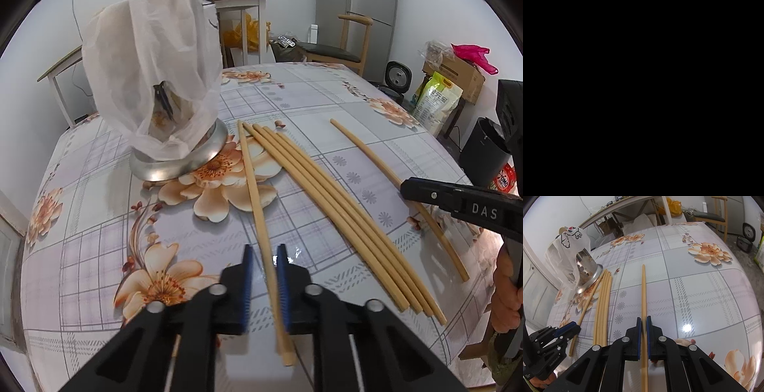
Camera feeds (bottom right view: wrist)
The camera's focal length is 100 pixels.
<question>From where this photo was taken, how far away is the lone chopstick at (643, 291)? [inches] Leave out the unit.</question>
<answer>6.2</answer>
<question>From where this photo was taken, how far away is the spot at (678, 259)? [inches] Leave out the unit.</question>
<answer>7.2</answer>
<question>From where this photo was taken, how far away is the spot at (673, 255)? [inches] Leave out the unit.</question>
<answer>7.7</answer>
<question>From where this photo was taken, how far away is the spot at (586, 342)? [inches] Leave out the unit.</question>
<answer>5.5</answer>
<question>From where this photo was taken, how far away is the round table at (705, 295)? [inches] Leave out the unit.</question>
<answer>4.7</answer>
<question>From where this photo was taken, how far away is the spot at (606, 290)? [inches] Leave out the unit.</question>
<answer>7.7</answer>
